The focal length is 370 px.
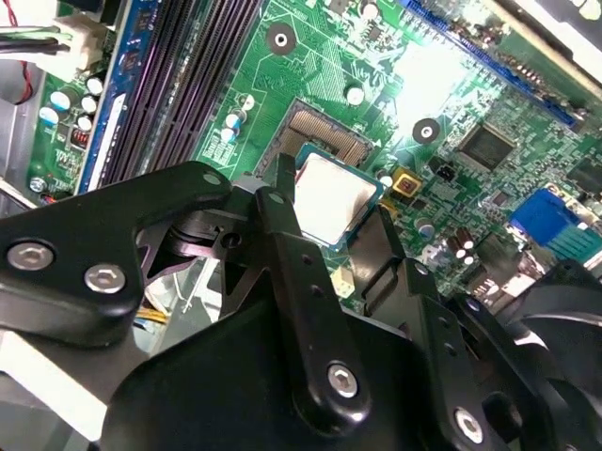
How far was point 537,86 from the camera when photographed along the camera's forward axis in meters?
0.130

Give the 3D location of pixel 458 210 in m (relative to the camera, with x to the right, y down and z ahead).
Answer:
(0.082, -0.006, 0.192)

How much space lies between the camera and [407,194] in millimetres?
178

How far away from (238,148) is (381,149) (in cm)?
6.7

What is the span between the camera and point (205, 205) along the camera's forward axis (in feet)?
0.331

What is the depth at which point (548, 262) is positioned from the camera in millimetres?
177

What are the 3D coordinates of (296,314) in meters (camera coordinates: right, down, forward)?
(-0.001, 0.018, 0.072)

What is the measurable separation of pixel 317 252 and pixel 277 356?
0.031m

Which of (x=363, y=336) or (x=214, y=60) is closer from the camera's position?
(x=363, y=336)

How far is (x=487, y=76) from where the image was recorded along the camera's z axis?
156mm

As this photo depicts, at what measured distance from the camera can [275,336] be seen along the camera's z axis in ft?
0.239

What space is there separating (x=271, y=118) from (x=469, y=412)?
0.445 ft

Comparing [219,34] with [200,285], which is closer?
[219,34]

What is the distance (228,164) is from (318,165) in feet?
0.186

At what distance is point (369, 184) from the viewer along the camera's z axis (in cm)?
14.7

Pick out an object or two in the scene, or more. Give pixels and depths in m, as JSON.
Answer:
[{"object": "cpu", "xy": [334, 195], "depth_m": 0.148}, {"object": "socket", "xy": [324, 131], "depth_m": 0.167}]

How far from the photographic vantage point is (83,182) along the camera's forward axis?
0.498 ft

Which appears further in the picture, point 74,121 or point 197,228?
point 74,121
